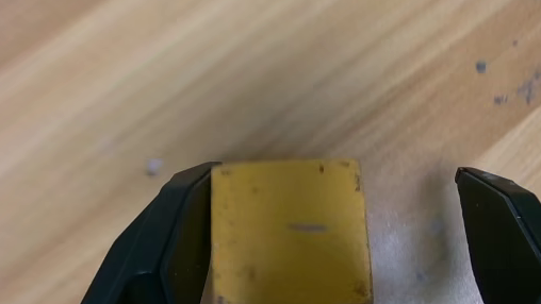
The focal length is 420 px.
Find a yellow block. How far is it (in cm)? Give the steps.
Location: (290, 236)
Edges: (211, 241), (367, 232)
Span in pixels = √((367 − 211)² + (241 − 232)²) = 156 px
Actual span ≈ 3.6 cm
Distance = focal length × actual span / span in pixels = 420 × 3.6 / 156 = 9.7 cm
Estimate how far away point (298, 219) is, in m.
0.10
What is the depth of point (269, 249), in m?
0.10
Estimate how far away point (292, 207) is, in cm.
9.9
